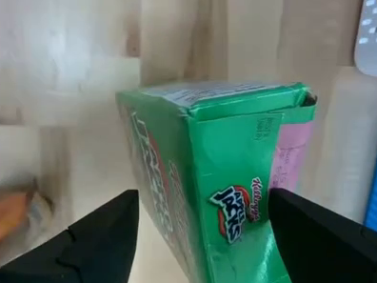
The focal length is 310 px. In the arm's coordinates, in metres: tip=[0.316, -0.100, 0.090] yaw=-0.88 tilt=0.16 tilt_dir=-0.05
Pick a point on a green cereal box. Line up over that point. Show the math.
Green cereal box: at (211, 211)
Going straight down, the gripper lands at: (212, 204)
Gap right in the picture ≈ -0.003 m
Gap up in the picture ≈ 0.004 m
Picture right, in the arm's axes = (cos(yaw), sin(yaw)) = (cos(-0.88), sin(-0.88)) = (0.637, -0.771)
Picture up, in the arm's axes = (-sin(yaw), cos(yaw)) = (0.771, 0.637)
Move = gap right × picture right + gap up × picture up = -0.003 × (0.637, -0.771) + 0.004 × (0.771, 0.637) = (0.001, 0.005) m
Target = tip + move = (0.316, -0.100) + (0.001, 0.005) = (0.317, -0.095) m
Length of the move = √(0.001² + 0.005²) = 0.005 m
Already lined up (within 0.02 m)? 0.005 < 0.02, so yes
